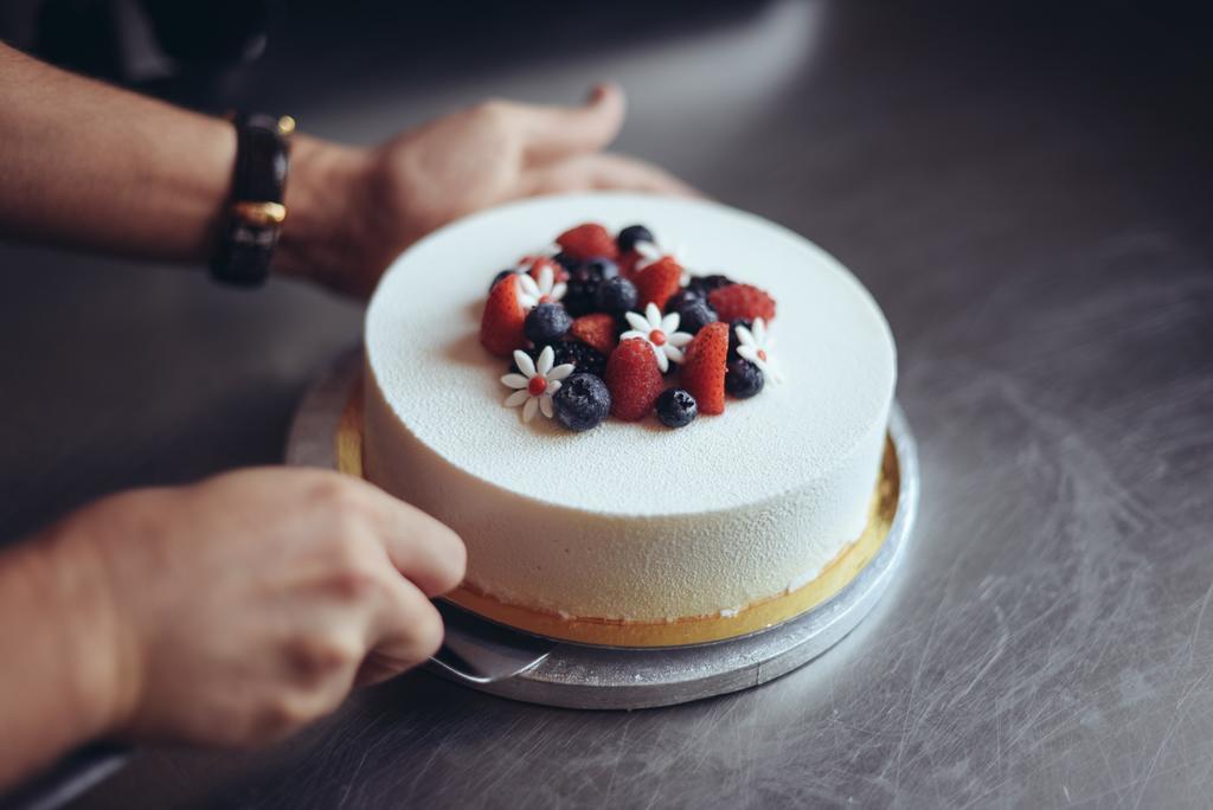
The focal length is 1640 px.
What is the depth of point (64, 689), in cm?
44.6
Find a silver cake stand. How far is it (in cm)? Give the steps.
Location: (626, 664)
Edge pixels: (287, 461), (845, 636)
Apparent size = sqrt((845 - 287)^2 + (636 - 461)^2) = 585 px
Physical size ≈ 20.0 cm
Distance from the camera = focal length * physical size / apparent size = 1640 * 20.0 / 585 = 56.1 cm
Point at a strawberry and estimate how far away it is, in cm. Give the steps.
Location: (707, 367)
Edge pixels: (704, 412), (711, 323)
Apparent size = sqrt((711 - 704)^2 + (412 - 323)^2) = 89 px
Physical size ≈ 3.1 cm
Distance from the camera = focal length * physical size / apparent size = 1640 * 3.1 / 89 = 57.1 cm
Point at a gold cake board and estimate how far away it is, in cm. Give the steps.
Location: (673, 627)
Edge pixels: (339, 467), (853, 578)
Apparent size = sqrt((853 - 339)^2 + (578 - 467)^2) = 526 px
Physical size ≈ 18.3 cm
Distance from the camera = focal length * physical size / apparent size = 1640 * 18.3 / 526 = 57.1 cm
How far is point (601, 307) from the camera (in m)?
0.60
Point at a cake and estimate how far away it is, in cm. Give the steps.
Location: (639, 476)
Edge pixels: (365, 393), (886, 484)
Apparent size = sqrt((886 - 365)^2 + (484 - 393)^2) = 529 px
Physical size ≈ 18.4 cm
Distance from the camera = focal length * physical size / apparent size = 1640 * 18.4 / 529 = 57.0 cm
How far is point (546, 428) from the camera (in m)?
0.57
